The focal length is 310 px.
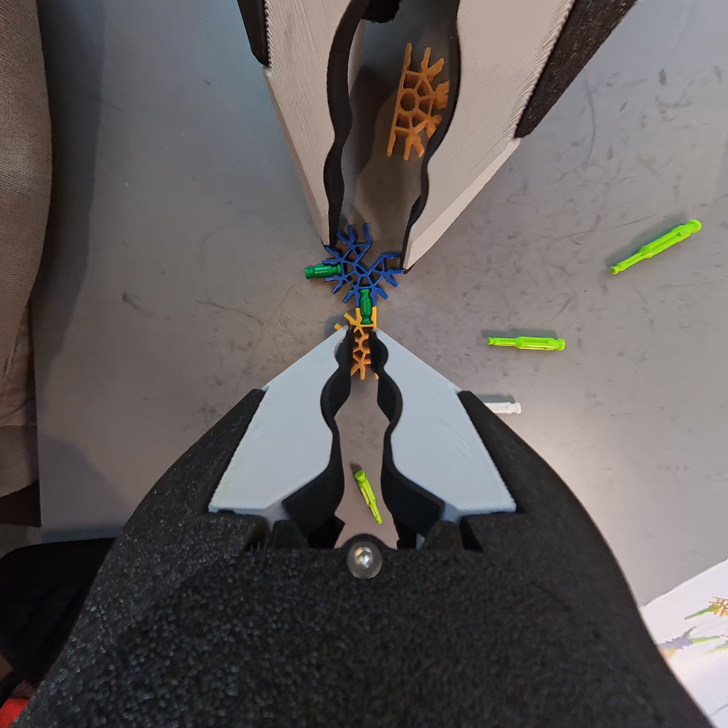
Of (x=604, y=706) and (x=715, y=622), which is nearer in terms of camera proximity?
(x=604, y=706)

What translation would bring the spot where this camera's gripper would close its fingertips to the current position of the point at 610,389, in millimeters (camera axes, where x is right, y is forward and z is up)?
(133, 12, -28)

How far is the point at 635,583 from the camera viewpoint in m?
0.202

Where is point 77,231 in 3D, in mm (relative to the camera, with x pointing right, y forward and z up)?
(-140, 149, 65)

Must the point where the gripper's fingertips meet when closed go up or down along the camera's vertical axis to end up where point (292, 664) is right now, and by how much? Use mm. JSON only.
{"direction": "down", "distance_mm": 55}

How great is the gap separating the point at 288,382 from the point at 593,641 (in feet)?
0.285

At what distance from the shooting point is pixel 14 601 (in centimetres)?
19.3

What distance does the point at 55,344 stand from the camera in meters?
0.166

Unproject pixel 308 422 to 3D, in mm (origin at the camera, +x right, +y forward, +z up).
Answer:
(-15, 84, -16)

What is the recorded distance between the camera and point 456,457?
7.5 centimetres

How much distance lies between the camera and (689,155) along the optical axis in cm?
13.3

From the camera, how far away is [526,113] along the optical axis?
82mm

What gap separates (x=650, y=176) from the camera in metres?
0.136

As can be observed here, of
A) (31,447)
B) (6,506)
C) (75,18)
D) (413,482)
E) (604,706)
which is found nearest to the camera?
(604,706)

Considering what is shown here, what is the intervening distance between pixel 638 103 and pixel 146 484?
0.317m

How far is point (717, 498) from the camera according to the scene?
0.182 metres

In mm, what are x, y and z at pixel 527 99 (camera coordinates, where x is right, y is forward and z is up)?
(43, 80, 70)

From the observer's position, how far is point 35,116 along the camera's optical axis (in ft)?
0.370

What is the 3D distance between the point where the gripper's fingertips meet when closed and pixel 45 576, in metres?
0.250

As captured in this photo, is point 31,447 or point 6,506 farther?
point 6,506

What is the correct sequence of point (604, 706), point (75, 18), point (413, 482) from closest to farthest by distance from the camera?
point (604, 706), point (413, 482), point (75, 18)

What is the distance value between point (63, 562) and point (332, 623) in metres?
0.253

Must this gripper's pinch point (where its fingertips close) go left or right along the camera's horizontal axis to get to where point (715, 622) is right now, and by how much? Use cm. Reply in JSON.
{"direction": "right", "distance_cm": 23.9}

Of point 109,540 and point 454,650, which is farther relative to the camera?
point 109,540

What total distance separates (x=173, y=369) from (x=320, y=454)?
0.135m

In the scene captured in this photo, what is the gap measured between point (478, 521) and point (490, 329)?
116mm

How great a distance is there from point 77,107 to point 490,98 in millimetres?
174
